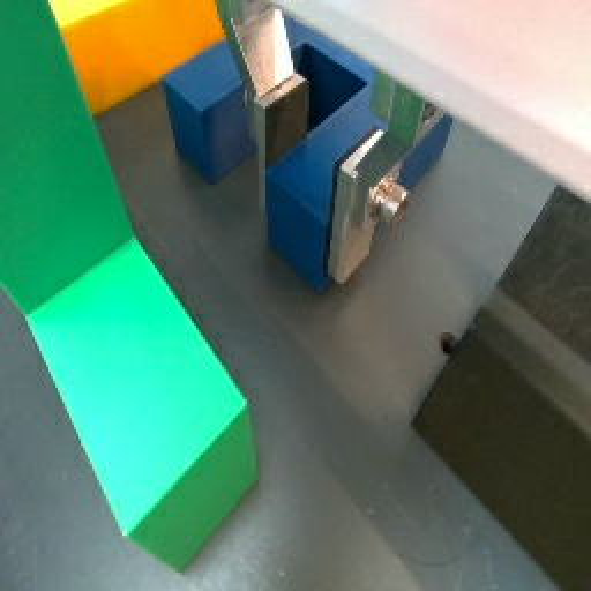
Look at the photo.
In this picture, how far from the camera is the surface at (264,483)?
roughly 11.6 centimeters
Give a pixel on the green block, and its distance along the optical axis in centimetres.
(116,347), 8.5 centimeters
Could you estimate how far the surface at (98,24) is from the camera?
roughly 18.0 centimeters
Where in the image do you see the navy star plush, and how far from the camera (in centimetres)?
I don't see the navy star plush anywhere in the frame.
